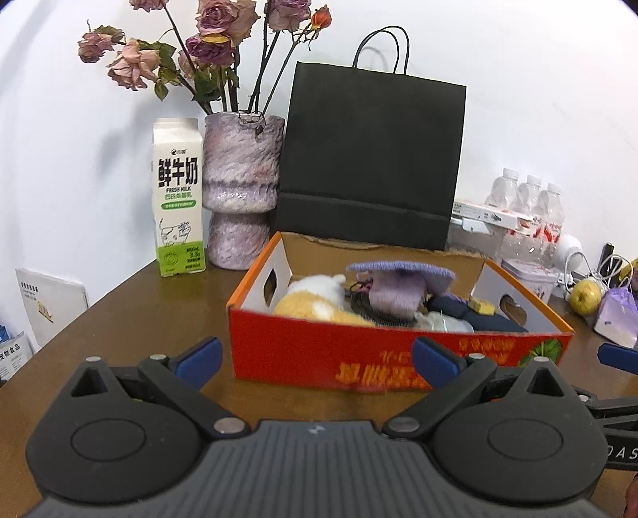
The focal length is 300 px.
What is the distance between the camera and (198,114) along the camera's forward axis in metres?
0.481

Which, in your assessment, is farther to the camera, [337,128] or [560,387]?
[337,128]

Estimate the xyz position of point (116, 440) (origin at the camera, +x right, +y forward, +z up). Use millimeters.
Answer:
(-43, 44, -37)

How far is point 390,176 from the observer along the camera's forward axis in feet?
1.305

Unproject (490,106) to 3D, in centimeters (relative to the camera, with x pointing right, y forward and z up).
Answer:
(33.2, 44.1, 30.6)

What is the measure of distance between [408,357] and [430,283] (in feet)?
0.283

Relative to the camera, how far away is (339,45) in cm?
42.5

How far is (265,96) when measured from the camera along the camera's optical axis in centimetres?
46.5

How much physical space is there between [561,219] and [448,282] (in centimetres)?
45.1

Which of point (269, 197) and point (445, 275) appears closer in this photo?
point (445, 275)

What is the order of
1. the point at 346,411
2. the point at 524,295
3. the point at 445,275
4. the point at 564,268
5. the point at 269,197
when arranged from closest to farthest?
1. the point at 346,411
2. the point at 445,275
3. the point at 524,295
4. the point at 269,197
5. the point at 564,268

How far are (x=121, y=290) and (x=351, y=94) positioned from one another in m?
0.423

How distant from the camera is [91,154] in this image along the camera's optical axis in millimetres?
506

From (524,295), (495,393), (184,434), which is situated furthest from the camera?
(524,295)

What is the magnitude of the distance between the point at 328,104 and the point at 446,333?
0.333m

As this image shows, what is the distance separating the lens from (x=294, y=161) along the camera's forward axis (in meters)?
0.401

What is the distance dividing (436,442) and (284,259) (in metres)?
0.382

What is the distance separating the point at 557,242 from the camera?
0.470 metres

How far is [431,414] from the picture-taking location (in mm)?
64

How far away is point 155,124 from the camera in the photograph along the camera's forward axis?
1.146ft

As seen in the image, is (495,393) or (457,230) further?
(457,230)

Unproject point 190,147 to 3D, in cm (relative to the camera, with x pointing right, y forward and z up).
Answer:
(-17.7, 36.6, 16.6)

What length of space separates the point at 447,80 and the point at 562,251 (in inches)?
16.46
